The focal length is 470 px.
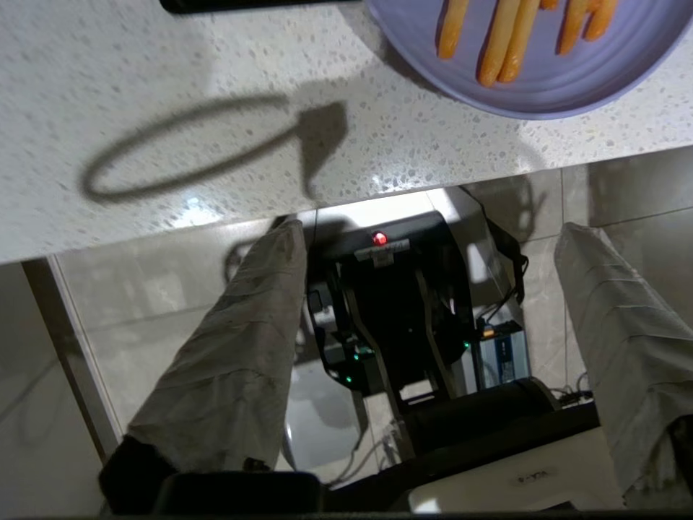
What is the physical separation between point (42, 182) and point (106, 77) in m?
0.06

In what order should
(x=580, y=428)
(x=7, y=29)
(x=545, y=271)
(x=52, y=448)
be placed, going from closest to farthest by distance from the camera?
1. (x=7, y=29)
2. (x=580, y=428)
3. (x=52, y=448)
4. (x=545, y=271)

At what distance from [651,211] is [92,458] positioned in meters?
1.46

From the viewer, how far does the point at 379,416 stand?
3.963ft

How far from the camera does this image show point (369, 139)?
0.25 m

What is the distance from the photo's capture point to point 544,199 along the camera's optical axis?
1.09 meters

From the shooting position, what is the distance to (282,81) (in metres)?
0.24

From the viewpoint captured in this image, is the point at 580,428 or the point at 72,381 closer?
the point at 580,428

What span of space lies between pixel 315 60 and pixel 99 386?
1134mm

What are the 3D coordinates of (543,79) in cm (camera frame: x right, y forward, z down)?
(10.3, 23.6, -9.5)

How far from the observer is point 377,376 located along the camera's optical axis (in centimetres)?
106.6

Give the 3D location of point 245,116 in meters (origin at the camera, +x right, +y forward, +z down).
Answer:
(-0.050, 0.242, -0.072)

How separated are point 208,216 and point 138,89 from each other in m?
0.07

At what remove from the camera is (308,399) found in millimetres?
952

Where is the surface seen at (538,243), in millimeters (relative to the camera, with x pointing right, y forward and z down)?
(476, 1115, -40)

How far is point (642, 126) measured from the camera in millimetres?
270

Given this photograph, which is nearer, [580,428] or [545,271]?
[580,428]

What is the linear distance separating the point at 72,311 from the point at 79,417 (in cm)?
23.0

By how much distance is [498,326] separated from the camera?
0.95m

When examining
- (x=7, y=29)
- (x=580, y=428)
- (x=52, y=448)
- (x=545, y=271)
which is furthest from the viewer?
(x=545, y=271)

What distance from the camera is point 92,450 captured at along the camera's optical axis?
3.555ft

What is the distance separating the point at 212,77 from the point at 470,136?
0.14 metres

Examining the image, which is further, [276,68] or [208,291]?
[208,291]
